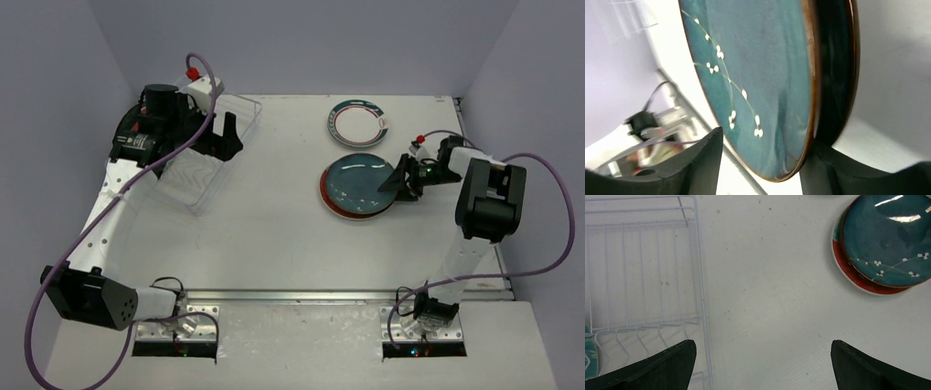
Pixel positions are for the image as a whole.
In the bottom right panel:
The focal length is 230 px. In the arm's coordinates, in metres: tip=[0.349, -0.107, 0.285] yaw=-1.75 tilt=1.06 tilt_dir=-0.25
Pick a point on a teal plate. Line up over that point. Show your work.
Teal plate: pixel (588, 358)
Spot straight below the gripper: (750, 354)
Offset right in the image ≈ -0.271 m
Offset up in the image ≈ -0.007 m
Image right, in the arm's axes = (cos(yaw), sin(yaw)) = (cos(-1.75), sin(-1.75)) = (-0.178, -0.984)
Image up, in the arm's axes = (-sin(yaw), cos(yaw)) = (0.984, -0.178)
Move = offset right × image right + offset up × image up = -0.271 × (-0.178, -0.984) + (-0.007) × (0.984, -0.178) = (0.041, 0.268) m
Goal = tip + move = (0.349, -0.107) + (0.041, 0.268) = (0.390, 0.161) m
Distance to move = √(0.041² + 0.268²) = 0.271 m
Lined up to begin with (within 0.02 m)? 0.271 ≥ 0.02, so no
